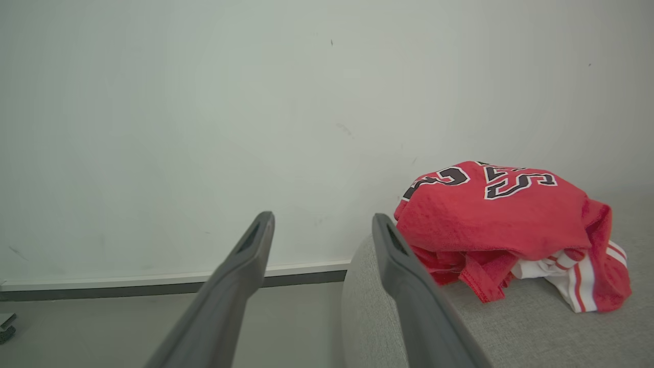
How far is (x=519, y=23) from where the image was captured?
446 mm

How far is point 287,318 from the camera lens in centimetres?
62.4

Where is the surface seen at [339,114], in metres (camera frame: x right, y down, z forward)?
(0.025, -0.185, 0.511)

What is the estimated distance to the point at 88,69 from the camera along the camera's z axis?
44.7 cm

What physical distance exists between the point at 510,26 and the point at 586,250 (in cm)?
47.8

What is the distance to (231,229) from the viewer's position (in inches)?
24.47

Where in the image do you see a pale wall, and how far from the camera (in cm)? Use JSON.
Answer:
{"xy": [204, 102], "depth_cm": 48.7}

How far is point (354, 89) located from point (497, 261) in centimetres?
40.7

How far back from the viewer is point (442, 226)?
0.222 metres

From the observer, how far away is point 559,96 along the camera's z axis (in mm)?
509

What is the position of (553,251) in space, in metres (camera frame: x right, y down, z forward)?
(0.164, 0.034, 0.175)

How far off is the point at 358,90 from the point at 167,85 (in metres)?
0.367

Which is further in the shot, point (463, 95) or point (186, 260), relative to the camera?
point (186, 260)

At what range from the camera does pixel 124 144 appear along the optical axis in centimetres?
51.3

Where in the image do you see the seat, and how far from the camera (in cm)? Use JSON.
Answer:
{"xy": [511, 332], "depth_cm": 19.3}

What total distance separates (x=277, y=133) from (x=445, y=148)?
0.369 m

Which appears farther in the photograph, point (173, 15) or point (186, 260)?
point (186, 260)

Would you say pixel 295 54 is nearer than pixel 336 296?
Yes

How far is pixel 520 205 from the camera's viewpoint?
20.4 centimetres
